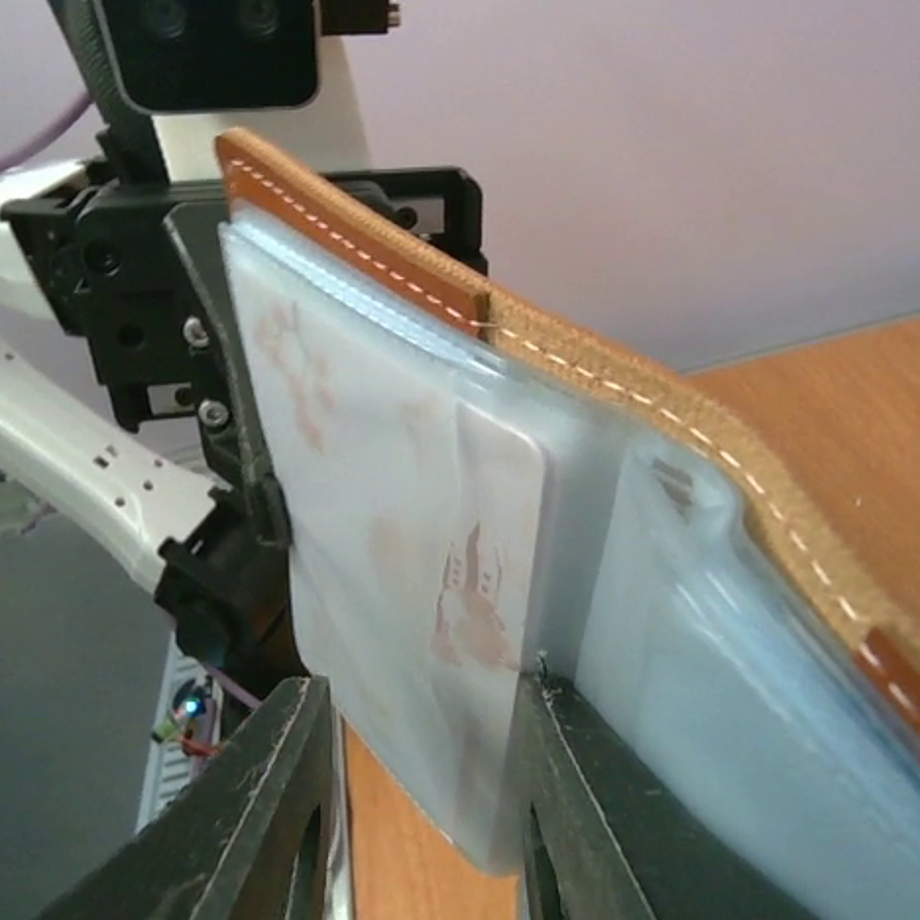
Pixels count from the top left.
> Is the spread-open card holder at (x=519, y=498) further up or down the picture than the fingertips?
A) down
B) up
B
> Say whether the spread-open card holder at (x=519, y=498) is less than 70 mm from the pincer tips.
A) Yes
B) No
A
